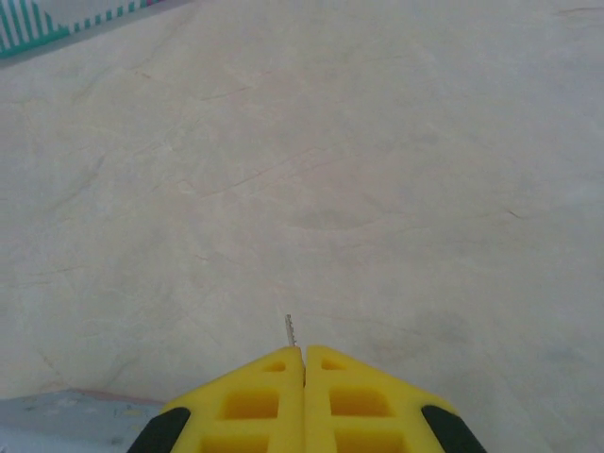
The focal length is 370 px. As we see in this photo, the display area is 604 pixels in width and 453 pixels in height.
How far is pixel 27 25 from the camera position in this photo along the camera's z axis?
1.106 ft

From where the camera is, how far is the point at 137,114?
264 millimetres

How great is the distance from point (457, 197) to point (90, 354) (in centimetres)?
22.5

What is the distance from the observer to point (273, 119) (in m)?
0.224

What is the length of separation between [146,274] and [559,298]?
0.696ft

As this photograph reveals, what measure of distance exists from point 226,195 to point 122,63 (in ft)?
0.516

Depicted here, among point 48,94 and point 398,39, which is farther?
point 48,94

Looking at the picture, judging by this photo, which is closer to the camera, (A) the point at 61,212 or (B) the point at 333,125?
(B) the point at 333,125

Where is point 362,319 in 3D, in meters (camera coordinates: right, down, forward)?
(0.031, 0.044, 0.176)

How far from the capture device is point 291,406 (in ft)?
0.210

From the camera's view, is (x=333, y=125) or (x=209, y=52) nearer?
(x=333, y=125)

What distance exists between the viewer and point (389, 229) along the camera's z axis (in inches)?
7.22

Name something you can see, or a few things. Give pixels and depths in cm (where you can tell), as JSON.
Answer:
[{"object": "bench", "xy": [377, 142], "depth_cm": 19.8}, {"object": "key", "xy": [290, 327]}]

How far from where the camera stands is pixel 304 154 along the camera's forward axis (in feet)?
0.690

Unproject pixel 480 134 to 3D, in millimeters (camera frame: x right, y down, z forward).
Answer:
(90, -46, 182)

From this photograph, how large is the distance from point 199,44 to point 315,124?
0.385 ft

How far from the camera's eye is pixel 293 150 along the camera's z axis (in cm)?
21.3

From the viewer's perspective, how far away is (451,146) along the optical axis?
184 mm
